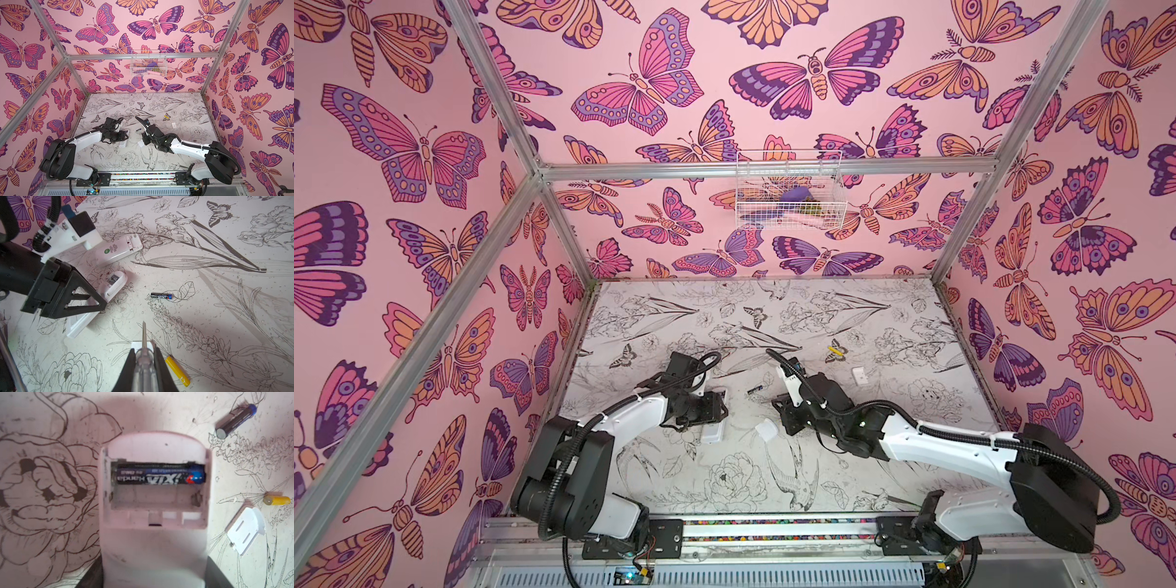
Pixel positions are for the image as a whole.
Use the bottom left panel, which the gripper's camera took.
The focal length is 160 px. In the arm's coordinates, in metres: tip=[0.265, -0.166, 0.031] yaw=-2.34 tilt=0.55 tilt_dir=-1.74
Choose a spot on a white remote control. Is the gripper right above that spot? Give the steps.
White remote control: pixel (154, 557)
Where the gripper would land: (152, 566)
Offset right in the image: about -0.007 m
Offset up in the image: about 0.017 m
Image right, in the arm's axes = (cos(yaw), sin(yaw)) = (cos(-2.34), sin(-2.34)) = (-0.696, -0.718)
Image up, in the arm's axes = (-sin(yaw), cos(yaw)) = (0.718, -0.696)
Move = offset right * image right + offset up * image up = -0.007 * (-0.696, -0.718) + 0.017 * (0.718, -0.696) = (0.017, -0.007) m
Target = tip + move = (0.265, -0.166) + (0.017, -0.007) = (0.282, -0.173) m
Length of the move = sqrt(0.017^2 + (-0.007)^2) = 0.018 m
Lined up (within 0.02 m)? 0.018 < 0.02, so yes
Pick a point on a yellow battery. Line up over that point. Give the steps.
Yellow battery: pixel (277, 500)
Where the gripper would land: (152, 566)
Offset right in the image: about 0.169 m
Offset up in the image: about 0.011 m
Image right, in the arm's axes = (cos(yaw), sin(yaw)) = (cos(-2.34), sin(-2.34)) = (-0.696, -0.718)
Image up, in the arm's axes = (-sin(yaw), cos(yaw)) = (0.718, -0.696)
Move = offset right * image right + offset up * image up = 0.169 * (-0.696, -0.718) + 0.011 * (0.718, -0.696) = (-0.110, -0.129) m
Target = tip + move = (0.265, -0.166) + (-0.110, -0.129) = (0.155, -0.295) m
Length of the move = sqrt((-0.110)^2 + (-0.129)^2) = 0.170 m
Lined up before the move (within 0.02 m)? 0.170 >= 0.02, so no
